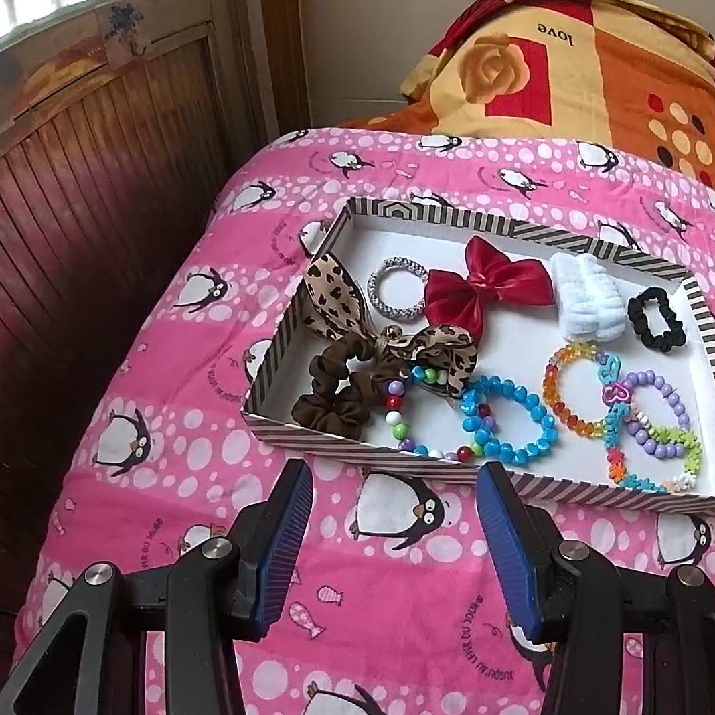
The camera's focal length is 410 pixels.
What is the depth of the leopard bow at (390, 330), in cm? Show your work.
True size ≈ 12.5 cm
Endpoints: (304, 283), (470, 375)
Size in pixels = sqrt((470 - 304)^2 + (375 - 283)^2) = 190 px
Distance = focal length * true size / size in pixels = 410 * 12.5 / 190 = 27.0 cm
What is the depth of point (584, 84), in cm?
41.6
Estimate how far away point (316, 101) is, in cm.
68.1
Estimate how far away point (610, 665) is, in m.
0.05
